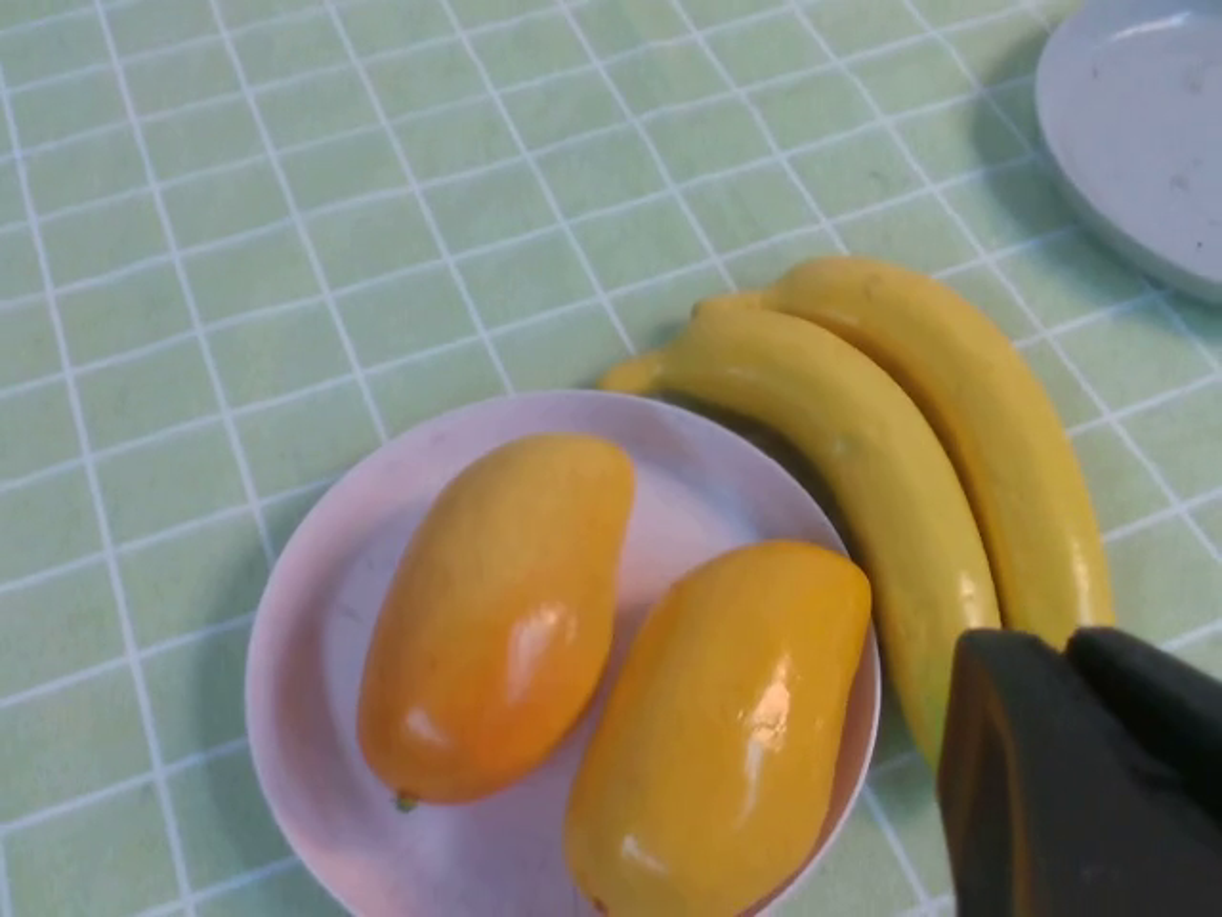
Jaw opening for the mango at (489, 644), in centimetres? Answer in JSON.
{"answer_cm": 6.2}

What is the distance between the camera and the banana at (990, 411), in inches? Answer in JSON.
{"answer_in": 13.7}

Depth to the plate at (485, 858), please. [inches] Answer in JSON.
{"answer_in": 12.8}

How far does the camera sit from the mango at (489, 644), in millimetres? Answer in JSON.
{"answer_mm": 296}

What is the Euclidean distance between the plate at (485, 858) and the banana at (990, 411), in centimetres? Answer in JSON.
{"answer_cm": 19.7}

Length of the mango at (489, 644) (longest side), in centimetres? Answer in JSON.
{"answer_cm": 10.8}

